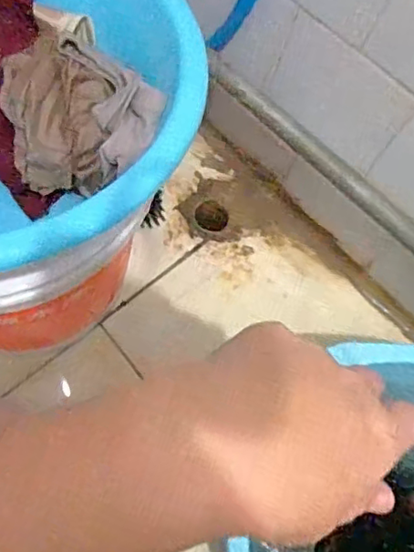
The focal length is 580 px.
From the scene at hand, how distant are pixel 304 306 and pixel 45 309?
0.371 metres

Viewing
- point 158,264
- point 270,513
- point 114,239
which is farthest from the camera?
point 158,264

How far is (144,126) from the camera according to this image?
391 millimetres

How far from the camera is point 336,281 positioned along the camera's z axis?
2.630 ft

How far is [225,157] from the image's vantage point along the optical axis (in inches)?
32.48

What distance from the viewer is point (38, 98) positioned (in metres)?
0.383

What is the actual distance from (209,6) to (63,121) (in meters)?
0.364

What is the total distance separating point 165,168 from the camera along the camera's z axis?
352 mm

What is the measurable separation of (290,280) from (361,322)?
0.327ft

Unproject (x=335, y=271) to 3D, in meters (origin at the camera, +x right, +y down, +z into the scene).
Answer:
(0.163, -0.013, 0.808)

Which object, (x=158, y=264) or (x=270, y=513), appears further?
(x=158, y=264)

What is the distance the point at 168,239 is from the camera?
2.584 ft

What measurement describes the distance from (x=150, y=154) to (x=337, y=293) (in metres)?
0.498

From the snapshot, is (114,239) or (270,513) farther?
(114,239)

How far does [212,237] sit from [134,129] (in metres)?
0.415

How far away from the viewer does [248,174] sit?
82.4 centimetres

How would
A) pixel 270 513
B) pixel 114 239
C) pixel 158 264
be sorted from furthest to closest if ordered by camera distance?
pixel 158 264 > pixel 114 239 > pixel 270 513

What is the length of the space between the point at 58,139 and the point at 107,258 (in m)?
0.104

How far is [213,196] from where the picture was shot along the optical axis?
0.818 metres

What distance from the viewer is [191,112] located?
371 mm

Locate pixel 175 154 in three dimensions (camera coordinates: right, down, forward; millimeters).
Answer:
(-21, -78, 358)

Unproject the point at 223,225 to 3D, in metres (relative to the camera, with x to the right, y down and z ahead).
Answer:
(0.018, -0.075, 0.808)
